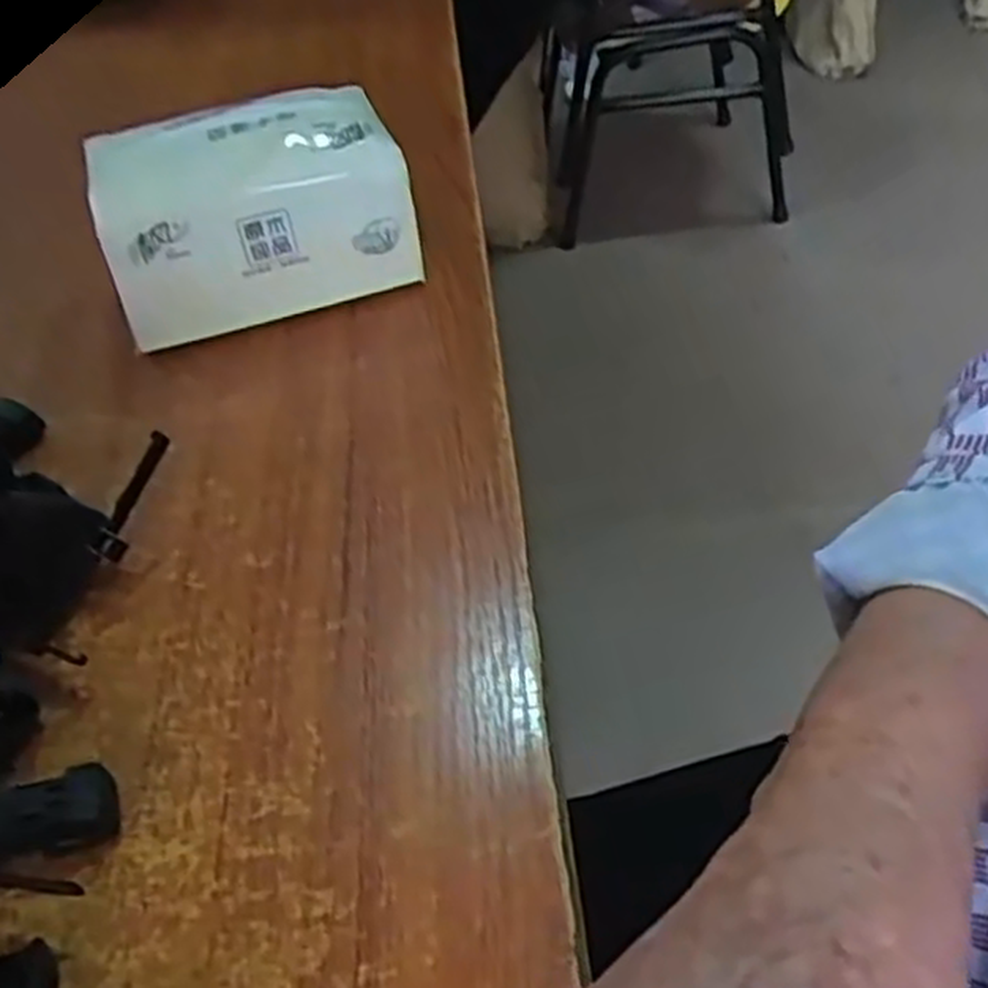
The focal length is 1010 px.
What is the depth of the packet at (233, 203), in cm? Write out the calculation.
Edge pixels: (100, 250), (409, 172)
Actual size ≈ 14.7 cm
Size in pixels = √((409 − 100)² + (250 − 172)²) = 319 px
Distance from the camera = focal length × actual size / size in pixels = 1010 × 14.7 / 319 = 46.5 cm
